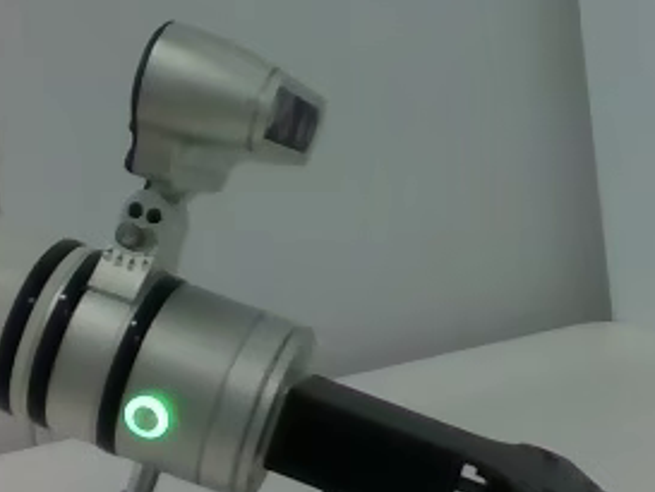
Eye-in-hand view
Pixel x=89, y=394 has a depth from the camera of 420 mm.
Pixel x=327, y=224 appears at a camera distance of 919 mm.
As the crow flies, pixel x=329, y=414 to pixel x=327, y=224 is 496 mm.
